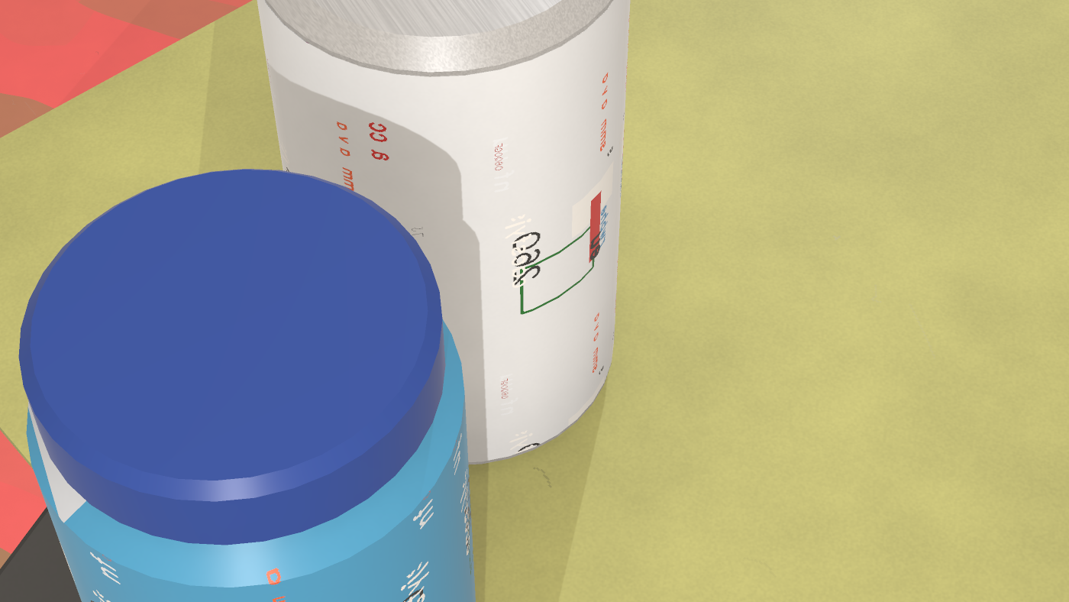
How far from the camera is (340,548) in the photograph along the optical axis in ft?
0.897

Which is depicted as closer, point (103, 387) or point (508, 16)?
point (103, 387)

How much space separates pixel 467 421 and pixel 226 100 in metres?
0.128

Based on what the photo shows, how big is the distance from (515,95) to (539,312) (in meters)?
0.060

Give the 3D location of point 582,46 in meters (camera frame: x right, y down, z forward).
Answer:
(0.008, -0.043, 0.324)

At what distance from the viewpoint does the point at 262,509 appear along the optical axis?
261mm

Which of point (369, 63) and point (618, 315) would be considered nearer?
point (369, 63)

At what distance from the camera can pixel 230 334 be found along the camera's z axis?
0.274 m

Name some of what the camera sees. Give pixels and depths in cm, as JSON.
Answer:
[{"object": "jar", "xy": [249, 400], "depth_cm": 26.6}]

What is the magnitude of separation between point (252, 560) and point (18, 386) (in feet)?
0.553

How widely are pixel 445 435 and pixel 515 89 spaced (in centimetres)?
6.6

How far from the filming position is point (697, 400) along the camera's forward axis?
1.373 feet

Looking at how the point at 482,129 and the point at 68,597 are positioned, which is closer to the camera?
the point at 482,129

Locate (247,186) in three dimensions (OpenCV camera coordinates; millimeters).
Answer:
(-43, -17, 291)

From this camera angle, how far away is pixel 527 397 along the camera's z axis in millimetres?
390

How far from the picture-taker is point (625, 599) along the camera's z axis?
388 millimetres

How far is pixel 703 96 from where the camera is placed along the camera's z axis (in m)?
0.476

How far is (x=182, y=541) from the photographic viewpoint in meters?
0.267
